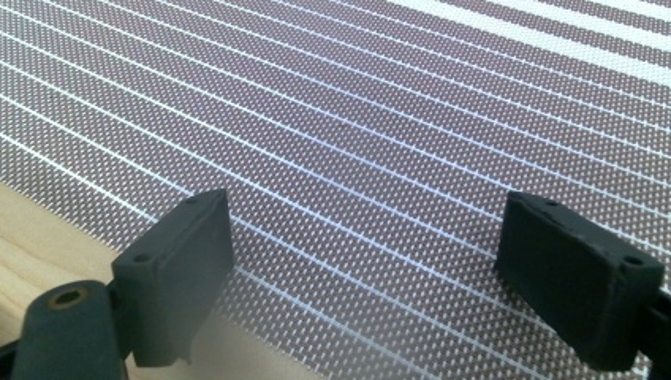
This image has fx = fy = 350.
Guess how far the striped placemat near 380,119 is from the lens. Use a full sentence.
Seen from the camera, the striped placemat near 380,119 lies at a depth of 0.128 meters.
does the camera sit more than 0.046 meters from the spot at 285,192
Yes.
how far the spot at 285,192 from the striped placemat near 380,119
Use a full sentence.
The straight-line distance between the spot at 285,192 and the striped placemat near 380,119 is 0.045 meters.
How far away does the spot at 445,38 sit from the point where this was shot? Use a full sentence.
Relative to the camera, the spot at 445,38 sits at a depth of 0.150 meters.
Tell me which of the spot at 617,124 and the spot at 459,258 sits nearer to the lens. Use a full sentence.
Comparing how far the spot at 617,124 and the spot at 459,258 are from the camera, the nearer is the spot at 459,258.
